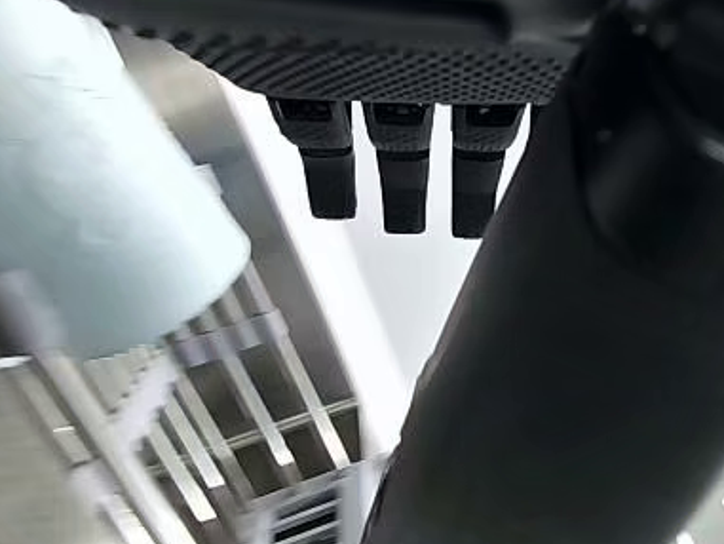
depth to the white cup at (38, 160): 19.5 cm
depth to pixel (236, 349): 36.0 cm
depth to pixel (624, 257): 4.8 cm
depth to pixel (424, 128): 13.2 cm
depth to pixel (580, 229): 4.9 cm
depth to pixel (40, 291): 20.6 cm
